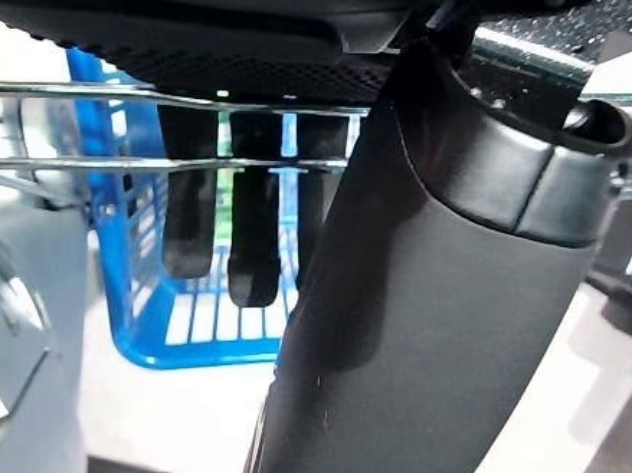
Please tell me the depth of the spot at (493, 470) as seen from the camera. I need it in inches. 29.2 in.
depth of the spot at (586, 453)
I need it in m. 0.786 m.
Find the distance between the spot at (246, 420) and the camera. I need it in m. 0.601 m.
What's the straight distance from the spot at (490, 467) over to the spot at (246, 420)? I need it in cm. 39.6 cm.
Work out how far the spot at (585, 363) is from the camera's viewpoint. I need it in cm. 73.6 cm.
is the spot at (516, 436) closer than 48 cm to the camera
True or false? False.
